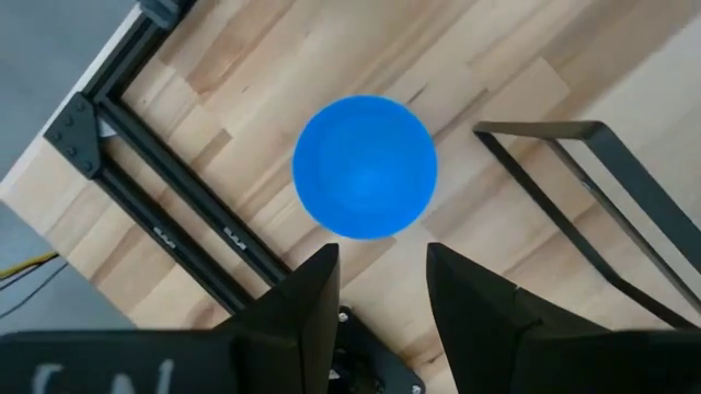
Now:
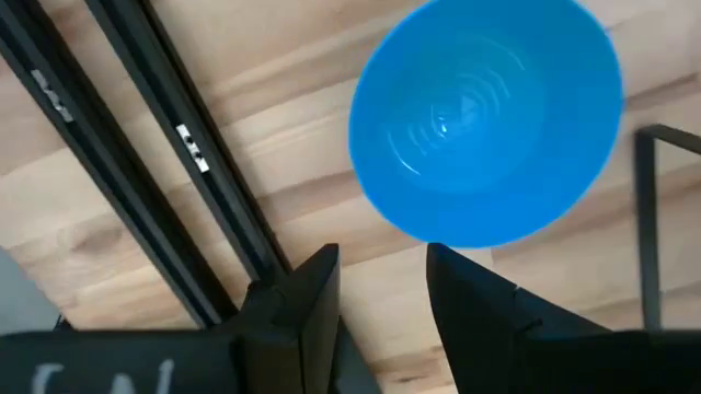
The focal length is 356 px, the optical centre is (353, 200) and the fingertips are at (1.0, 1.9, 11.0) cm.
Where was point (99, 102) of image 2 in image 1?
[184, 232]
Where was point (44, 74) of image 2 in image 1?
[158, 228]
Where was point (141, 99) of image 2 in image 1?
[204, 223]
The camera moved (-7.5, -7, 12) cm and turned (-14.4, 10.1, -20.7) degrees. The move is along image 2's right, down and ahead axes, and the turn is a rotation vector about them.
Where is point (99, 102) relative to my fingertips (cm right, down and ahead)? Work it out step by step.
In image 1: (184, 232)
Lens distortion: small
With the camera's turn undone = (184, 232) rotated by (14.4, -10.1, 20.7) degrees = (110, 58)
Shift in y = 58 - 102 = -44 px
Pixels from centre = 58 - 200 = -142 px
Depth = (focal length * move down - pixels from centre * move ahead) / shift = (356 * (-7) - (-142) * 12) / (-44) = (-2492 - (-1704)) / (-44) = -788 / (-44) = 17.9 cm
Right of the camera: about -13.0 cm
Down from the camera: about -5.0 cm
From the fingertips = (right, down, depth) - fingertips = (-13.0, -5.0, 17.9) - (1.0, 1.9, 11.0) = (-14.0, -6.9, 6.9) cm
Would closing now pinch that exact spot? no
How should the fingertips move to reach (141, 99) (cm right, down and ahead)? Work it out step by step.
In image 1: (204, 223)
Lens distortion: small
With the camera's turn undone = (204, 223) rotated by (14.4, -10.1, 20.7) degrees = (136, 58)
Shift in y = 58 - 99 = -41 px
Pixels from centre = 58 - 200 = -142 px
Depth = (focal length * move down - pixels from centre * move ahead) / shift = (356 * (-7) - (-142) * 12) / (-41) = (-2492 - (-1704)) / (-41) = -788 / (-41) = 19.2 cm
Right of the camera: about -11.5 cm
Down from the camera: about -5.6 cm
From the fingertips = (right, down, depth) - fingertips = (-11.5, -5.6, 19.2) - (1.0, 1.9, 11.0) = (-12.5, -7.5, 8.2) cm
Would closing now pinch that exact spot? no
